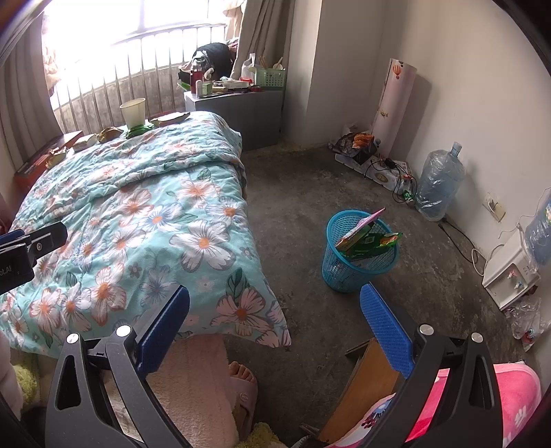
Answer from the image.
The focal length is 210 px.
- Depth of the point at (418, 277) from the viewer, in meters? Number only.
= 0.774
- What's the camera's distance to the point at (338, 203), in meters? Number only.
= 1.054
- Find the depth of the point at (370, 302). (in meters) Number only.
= 0.095
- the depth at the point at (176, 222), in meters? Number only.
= 0.245
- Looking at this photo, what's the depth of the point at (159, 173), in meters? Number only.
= 0.313
